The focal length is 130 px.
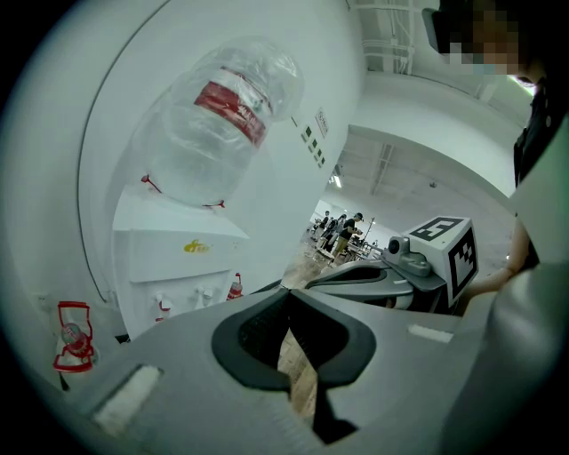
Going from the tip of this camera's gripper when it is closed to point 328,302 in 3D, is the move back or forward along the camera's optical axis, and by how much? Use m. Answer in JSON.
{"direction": "back", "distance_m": 0.031}

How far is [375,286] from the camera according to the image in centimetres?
10.6

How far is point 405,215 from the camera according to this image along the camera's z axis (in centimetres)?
430.5

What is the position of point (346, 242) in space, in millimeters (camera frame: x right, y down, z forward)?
(1561, 423, 3298)

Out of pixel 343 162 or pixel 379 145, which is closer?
pixel 379 145

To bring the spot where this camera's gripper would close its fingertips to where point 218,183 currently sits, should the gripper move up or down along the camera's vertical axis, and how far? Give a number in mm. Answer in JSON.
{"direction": "up", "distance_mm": 150}

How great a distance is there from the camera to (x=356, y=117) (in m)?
1.268

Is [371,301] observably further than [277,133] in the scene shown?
No

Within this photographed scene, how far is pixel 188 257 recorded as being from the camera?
0.221 m

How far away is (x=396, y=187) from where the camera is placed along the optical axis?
4106mm

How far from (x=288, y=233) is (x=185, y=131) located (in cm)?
111.0

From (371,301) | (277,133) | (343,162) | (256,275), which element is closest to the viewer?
(371,301)

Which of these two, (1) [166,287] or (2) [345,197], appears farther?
(2) [345,197]

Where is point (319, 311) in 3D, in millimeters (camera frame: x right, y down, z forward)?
(19, 50, 69)

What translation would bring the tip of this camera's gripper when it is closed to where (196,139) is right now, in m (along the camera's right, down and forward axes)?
(-0.163, -0.203, 0.075)

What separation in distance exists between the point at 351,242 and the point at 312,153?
133.24 inches

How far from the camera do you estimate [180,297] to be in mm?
271

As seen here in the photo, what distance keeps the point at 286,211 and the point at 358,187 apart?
5.083 m

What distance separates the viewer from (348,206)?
16.003ft

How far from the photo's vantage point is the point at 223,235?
0.914 feet

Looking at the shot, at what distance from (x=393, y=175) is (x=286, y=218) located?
4648 mm

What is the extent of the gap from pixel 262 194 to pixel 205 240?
0.533 m

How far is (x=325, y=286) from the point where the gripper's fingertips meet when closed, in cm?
3.4

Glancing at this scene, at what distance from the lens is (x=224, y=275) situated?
0.349 meters

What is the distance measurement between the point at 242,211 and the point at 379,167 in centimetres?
466.9

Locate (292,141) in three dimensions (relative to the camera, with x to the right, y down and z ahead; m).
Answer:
(0.036, -0.497, 0.717)

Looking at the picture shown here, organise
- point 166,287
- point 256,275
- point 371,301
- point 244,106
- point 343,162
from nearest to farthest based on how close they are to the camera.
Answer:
point 371,301
point 244,106
point 166,287
point 256,275
point 343,162
